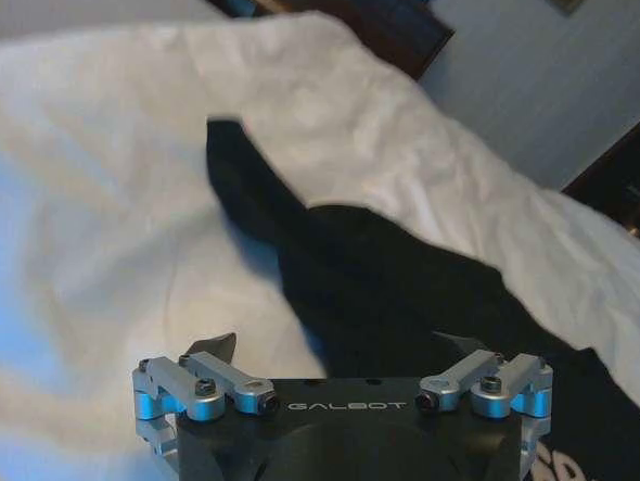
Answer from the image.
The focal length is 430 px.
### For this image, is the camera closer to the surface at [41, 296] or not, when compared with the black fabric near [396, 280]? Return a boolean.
True

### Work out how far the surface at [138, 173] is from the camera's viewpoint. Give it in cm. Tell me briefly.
Around 24.9 centimeters.

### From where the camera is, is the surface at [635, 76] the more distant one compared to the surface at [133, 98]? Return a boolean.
True

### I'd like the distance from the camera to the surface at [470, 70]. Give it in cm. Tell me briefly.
I'd estimate 324.8 centimeters.

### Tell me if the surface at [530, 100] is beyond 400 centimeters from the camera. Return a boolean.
False

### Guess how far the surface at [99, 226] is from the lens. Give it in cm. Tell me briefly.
Maybe 21.4 centimeters.

